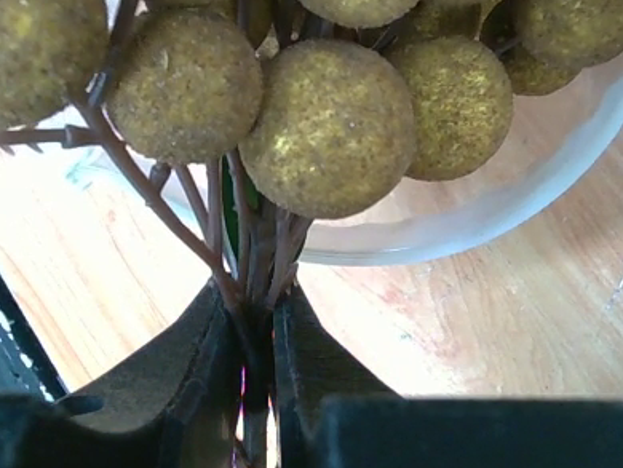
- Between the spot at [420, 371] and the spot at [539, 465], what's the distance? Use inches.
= 8.2
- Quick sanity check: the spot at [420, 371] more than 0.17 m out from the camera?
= Yes
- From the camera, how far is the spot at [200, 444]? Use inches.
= 2.6
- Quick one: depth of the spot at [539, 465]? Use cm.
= 3.2
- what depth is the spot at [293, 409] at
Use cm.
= 7.1
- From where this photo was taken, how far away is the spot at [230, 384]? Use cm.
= 10.1
